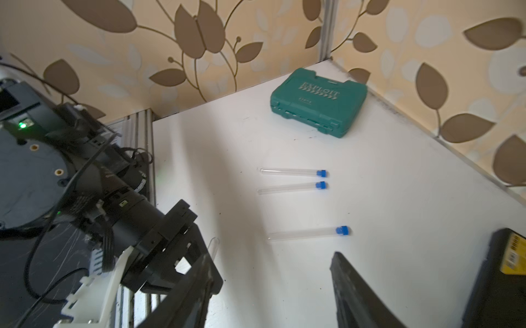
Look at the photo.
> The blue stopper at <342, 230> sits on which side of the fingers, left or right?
right
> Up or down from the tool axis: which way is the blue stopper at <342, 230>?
down
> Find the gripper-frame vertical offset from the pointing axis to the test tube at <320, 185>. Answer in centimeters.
down 15.3
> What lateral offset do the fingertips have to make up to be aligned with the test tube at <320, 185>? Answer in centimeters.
right 12.2
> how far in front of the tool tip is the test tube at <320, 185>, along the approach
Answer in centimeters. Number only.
30.1
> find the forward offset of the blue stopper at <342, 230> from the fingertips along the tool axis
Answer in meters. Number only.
0.211
